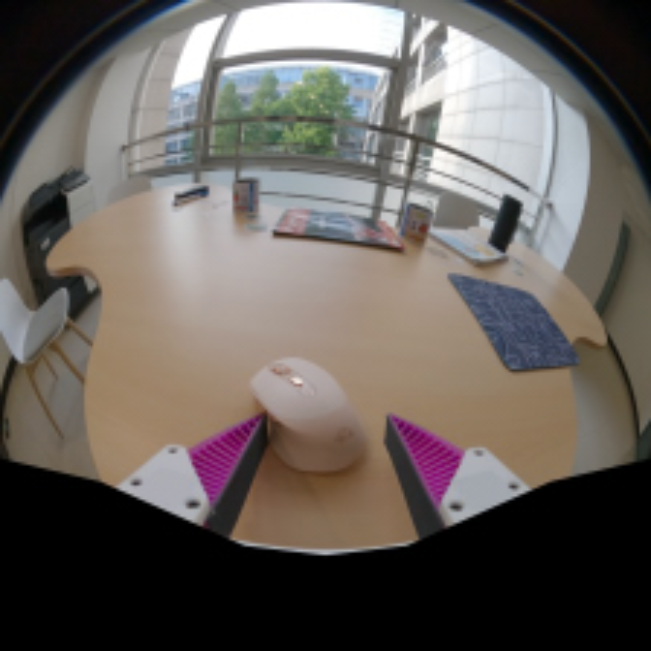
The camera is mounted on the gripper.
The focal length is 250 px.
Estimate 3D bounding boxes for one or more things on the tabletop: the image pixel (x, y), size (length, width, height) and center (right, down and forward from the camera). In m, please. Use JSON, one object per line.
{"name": "beige computer mouse", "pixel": [312, 425], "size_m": [0.092, 0.062, 0.044], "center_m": [-0.016, 0.072, 0.188]}

